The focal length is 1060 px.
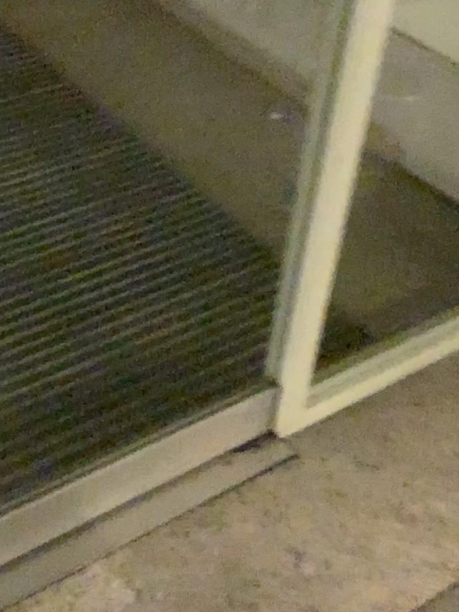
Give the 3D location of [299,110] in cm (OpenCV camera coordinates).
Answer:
(17, -48, 262)

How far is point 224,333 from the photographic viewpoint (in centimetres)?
198

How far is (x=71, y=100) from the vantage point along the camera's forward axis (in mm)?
2574

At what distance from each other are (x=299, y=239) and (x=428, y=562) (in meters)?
0.52

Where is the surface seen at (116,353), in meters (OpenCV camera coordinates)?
(-0.20, 0.09, 1.91)

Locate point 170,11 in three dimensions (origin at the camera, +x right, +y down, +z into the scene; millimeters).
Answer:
(-168, -839, 3001)

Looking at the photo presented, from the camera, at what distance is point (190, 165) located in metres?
2.42

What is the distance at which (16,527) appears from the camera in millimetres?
1516

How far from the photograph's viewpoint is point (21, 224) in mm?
2178

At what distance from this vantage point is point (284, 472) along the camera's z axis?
1739 mm

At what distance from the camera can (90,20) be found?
289 centimetres

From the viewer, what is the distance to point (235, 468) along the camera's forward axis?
5.64 feet

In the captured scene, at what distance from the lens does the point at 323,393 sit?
1756 millimetres
